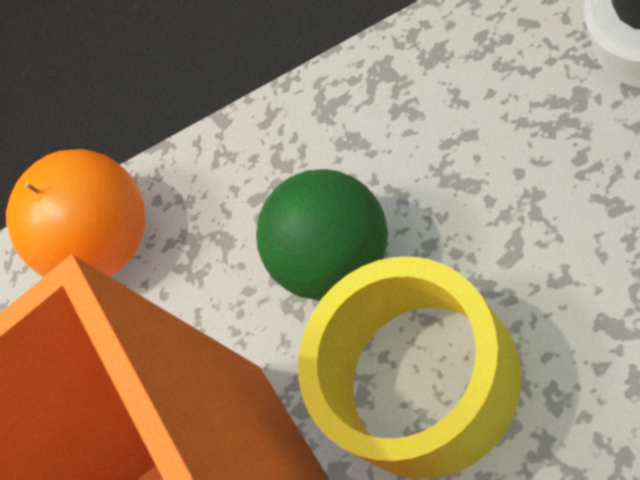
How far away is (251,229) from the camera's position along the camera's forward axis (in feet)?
1.924

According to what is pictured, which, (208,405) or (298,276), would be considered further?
(298,276)

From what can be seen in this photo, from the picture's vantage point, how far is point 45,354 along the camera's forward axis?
431mm

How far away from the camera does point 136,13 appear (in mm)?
1553

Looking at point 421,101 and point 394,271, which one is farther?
point 421,101

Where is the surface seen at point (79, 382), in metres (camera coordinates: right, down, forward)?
(-0.106, 0.063, 0.458)

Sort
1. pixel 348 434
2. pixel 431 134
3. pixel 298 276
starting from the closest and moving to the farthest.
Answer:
pixel 348 434 → pixel 298 276 → pixel 431 134

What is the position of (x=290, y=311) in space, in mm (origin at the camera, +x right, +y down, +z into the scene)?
(-16, 38, 557)

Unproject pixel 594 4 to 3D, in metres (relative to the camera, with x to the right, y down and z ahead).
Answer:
(0.135, -0.116, 0.514)

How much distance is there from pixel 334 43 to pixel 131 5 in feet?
1.182

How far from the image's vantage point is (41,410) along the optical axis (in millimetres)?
459

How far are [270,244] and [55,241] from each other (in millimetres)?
128

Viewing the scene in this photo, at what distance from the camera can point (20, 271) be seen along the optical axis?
2.105 ft

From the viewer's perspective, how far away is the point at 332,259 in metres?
0.497

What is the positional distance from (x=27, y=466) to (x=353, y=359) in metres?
0.165

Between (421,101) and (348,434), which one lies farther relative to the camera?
(421,101)

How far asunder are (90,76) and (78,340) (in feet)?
3.828

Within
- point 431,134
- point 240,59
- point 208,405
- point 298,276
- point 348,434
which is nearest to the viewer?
point 208,405

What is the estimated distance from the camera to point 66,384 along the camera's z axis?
45.4 centimetres

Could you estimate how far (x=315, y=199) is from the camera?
499 mm

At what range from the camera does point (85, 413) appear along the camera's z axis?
479mm

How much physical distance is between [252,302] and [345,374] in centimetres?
7.8

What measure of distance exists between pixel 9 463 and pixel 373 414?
0.174m
